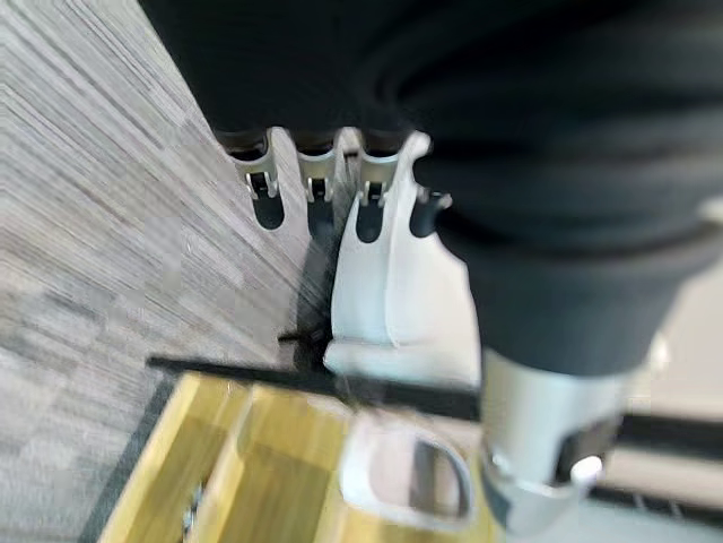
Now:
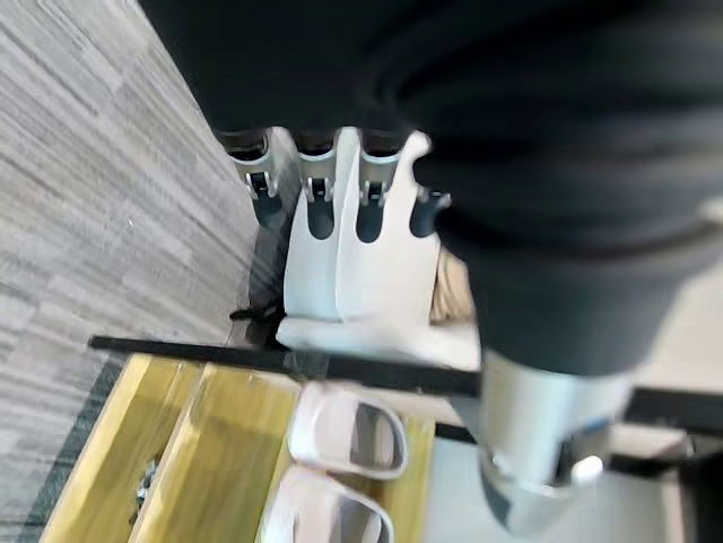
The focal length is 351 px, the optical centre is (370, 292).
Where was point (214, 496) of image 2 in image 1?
[258, 526]
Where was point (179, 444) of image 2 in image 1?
[226, 469]
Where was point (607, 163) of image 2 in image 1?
on the gripper
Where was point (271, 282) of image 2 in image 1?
[319, 305]
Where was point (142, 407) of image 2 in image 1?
[192, 429]
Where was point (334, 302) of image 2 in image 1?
[385, 325]
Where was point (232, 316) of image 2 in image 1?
[280, 338]
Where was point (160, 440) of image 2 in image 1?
[208, 464]
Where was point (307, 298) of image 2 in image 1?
[356, 319]
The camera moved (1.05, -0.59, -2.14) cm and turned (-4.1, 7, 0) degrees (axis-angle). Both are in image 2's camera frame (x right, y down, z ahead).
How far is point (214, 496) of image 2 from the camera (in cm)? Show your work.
Same point in image 1: (258, 526)
Lens distortion: small
Corrected for the turn = (258, 526) rotated by (4.1, -7, 0) degrees = (215, 501)
Shift in y = 501 - 496 = 5 px, too small to triangulate
Depth by eye: about 43.6 cm
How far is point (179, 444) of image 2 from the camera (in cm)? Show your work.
Same point in image 1: (226, 469)
Lens distortion: small
Corrected for the turn = (226, 469) rotated by (4.1, -7, 0) degrees = (179, 448)
Shift in y = 448 - 444 = 4 px, too small to triangulate
Depth by eye: about 41.3 cm
